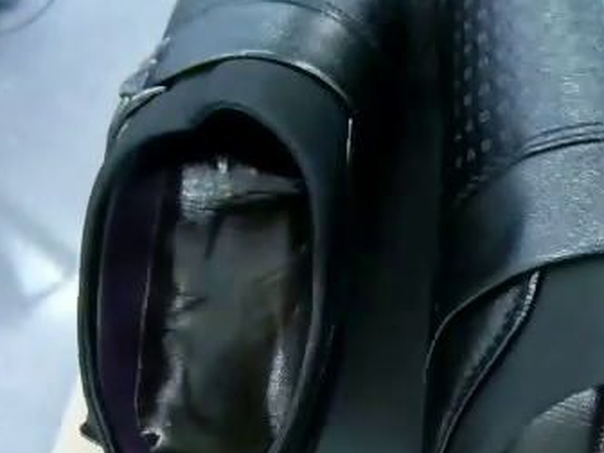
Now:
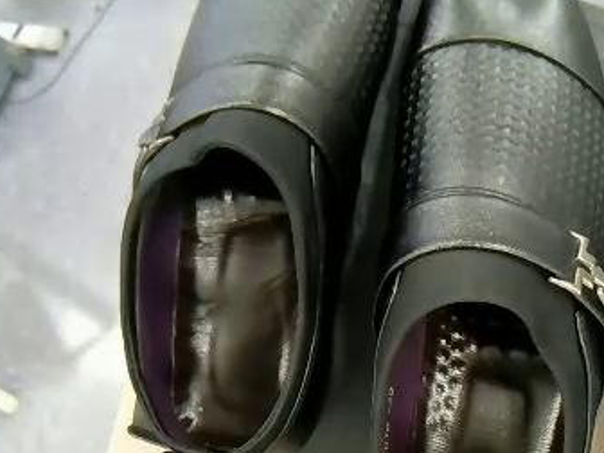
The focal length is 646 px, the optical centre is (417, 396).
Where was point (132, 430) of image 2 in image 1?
[84, 430]
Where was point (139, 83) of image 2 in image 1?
[127, 22]
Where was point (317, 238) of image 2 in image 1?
[340, 238]
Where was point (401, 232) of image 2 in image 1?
[453, 245]
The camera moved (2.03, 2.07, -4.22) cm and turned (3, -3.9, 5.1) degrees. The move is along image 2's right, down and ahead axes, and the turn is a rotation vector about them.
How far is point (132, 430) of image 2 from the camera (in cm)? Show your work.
Same point in image 1: (84, 430)
Lens distortion: too large to triangulate
Depth ≈ 29.1 cm
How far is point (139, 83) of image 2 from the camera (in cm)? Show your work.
Same point in image 1: (127, 22)
Lens distortion: too large to triangulate
Depth ≈ 116.5 cm
